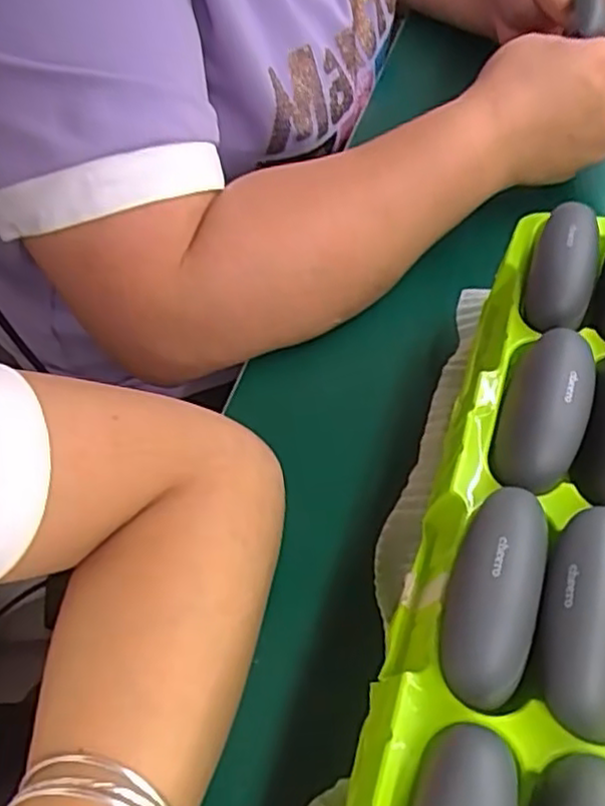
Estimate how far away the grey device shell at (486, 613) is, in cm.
21.5
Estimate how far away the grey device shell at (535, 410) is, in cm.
25.5
